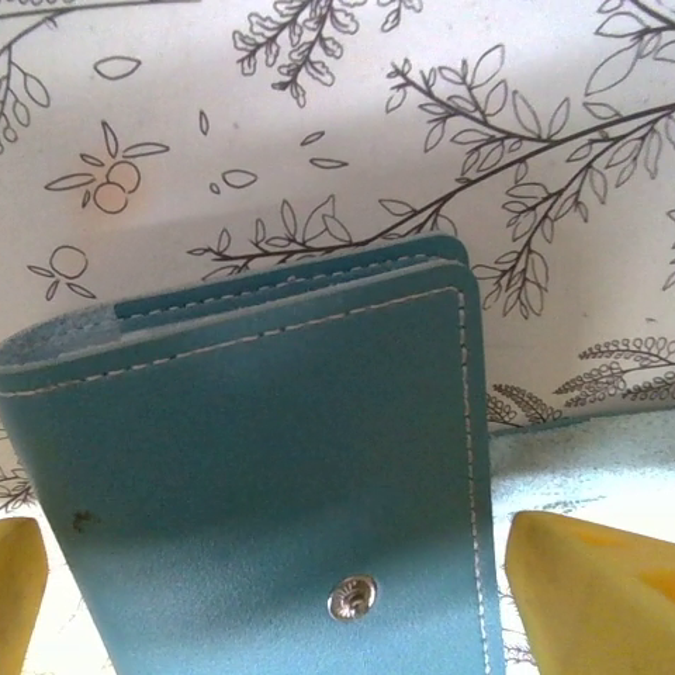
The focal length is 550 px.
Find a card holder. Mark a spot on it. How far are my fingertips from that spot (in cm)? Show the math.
Where the fingertips would meet: pixel (275, 538), depth ≈ 9.4 cm
Card holder: pixel (252, 450), depth ≈ 7.7 cm
Forward = object depth − fingertip depth = 7.7 − 9.4 = -1.7 cm
Right of the fingertips ≈ -0.4 cm
Down from the fingertips ≈ -1.9 cm
Distance = √(forward² + right² + down²) = √((-1.7)² + (-0.4)² + (-1.9)²) = 2.6 cm
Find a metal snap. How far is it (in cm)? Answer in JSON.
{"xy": [352, 598], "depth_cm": 8.9}
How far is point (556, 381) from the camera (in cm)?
10.1
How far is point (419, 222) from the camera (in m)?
0.09
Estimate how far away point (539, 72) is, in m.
0.08
